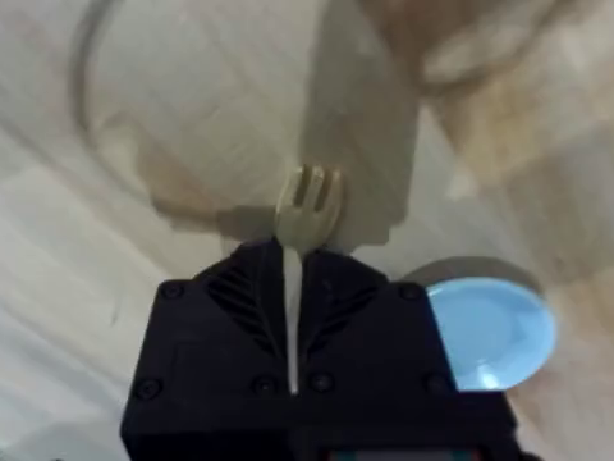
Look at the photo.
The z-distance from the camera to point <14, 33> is 16 cm.
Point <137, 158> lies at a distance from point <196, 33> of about 6 cm.
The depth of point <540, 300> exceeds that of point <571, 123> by 4 cm.
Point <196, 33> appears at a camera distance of 16 cm.
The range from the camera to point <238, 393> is 12 cm.
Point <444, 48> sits 16 cm from the camera.
